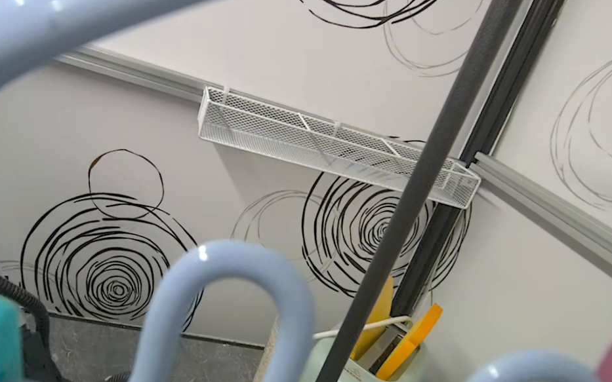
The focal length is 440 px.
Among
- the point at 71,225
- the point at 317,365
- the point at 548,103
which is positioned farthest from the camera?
the point at 548,103

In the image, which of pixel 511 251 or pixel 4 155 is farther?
pixel 511 251

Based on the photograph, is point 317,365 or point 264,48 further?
point 264,48

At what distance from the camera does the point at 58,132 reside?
63.0 cm

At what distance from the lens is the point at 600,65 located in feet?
2.18

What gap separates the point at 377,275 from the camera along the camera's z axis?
0.34m

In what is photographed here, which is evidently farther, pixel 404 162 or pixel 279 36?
pixel 404 162

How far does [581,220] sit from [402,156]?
0.830 ft

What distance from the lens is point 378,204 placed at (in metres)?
0.83

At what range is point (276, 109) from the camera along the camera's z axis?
68.0cm

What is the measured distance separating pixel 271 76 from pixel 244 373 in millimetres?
454

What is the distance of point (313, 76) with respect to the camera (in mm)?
708

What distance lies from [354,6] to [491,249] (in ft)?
1.40

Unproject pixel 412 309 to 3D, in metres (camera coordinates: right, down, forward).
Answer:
(0.207, 0.223, 0.905)

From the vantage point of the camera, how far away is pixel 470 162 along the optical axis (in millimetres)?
814

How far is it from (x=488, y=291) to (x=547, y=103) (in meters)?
0.29

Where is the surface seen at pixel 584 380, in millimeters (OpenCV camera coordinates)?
(58, 38, 99)

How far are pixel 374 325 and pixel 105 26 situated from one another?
0.61m

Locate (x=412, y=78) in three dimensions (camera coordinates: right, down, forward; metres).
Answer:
(0.167, -0.169, 0.754)

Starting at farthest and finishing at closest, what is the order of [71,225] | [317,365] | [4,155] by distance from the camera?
[71,225] > [4,155] > [317,365]

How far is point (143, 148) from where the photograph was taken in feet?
2.21

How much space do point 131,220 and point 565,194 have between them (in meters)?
0.66

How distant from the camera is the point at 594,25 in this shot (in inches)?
26.99
